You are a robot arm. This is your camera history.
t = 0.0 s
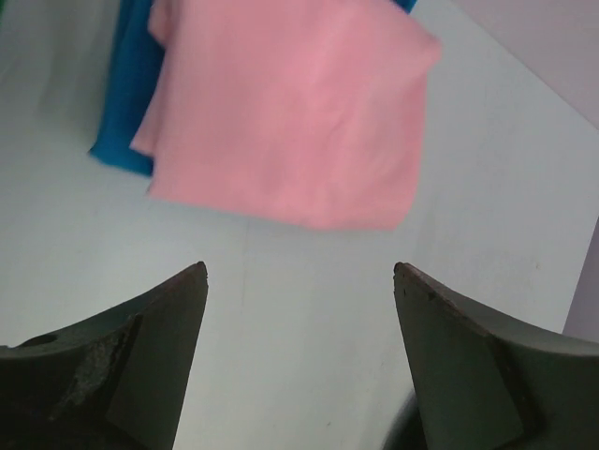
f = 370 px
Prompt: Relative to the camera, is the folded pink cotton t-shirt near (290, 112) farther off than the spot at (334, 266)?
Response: No

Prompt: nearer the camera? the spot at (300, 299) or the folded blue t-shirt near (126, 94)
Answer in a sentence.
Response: The folded blue t-shirt near (126, 94) is nearer the lens.

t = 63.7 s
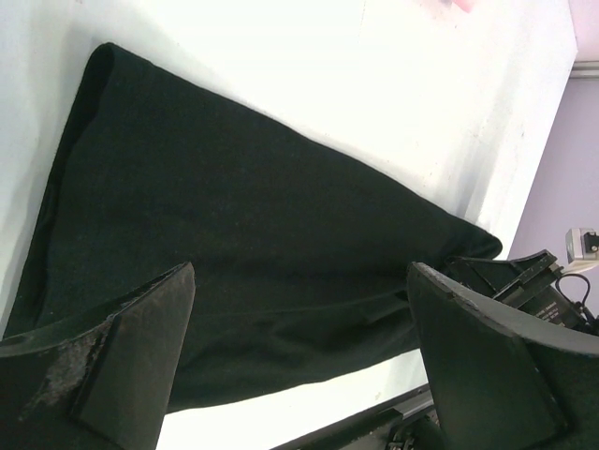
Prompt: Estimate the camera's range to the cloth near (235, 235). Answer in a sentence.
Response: It's roughly 24.9 cm from the lens.

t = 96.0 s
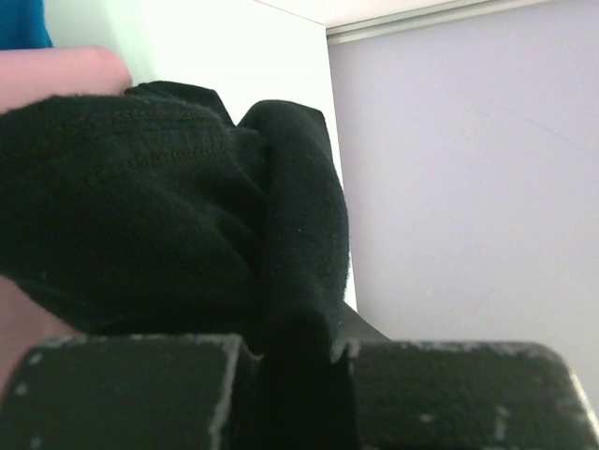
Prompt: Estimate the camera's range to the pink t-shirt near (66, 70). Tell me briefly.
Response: About 15.4 cm from the camera.

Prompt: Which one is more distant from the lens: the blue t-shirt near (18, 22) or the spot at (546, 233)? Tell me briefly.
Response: Looks like the spot at (546, 233).

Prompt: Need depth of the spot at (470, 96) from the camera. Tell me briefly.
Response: 68.8 cm from the camera.

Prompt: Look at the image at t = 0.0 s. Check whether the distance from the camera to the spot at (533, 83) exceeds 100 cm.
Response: No

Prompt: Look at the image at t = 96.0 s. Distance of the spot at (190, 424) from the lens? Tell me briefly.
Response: Somewhere near 3.0 cm.

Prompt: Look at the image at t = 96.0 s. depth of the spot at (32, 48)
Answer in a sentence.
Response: That's 16.1 cm.

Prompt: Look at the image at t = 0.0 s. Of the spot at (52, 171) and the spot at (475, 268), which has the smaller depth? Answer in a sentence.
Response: The spot at (52, 171) sits closer.

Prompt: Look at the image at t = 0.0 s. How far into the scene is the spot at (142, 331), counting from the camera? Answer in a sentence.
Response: The depth is 8.9 cm.

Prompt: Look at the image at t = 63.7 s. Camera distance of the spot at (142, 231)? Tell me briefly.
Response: Maybe 20.1 cm.

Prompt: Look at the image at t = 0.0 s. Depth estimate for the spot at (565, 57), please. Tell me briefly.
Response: 41.0 cm or so.

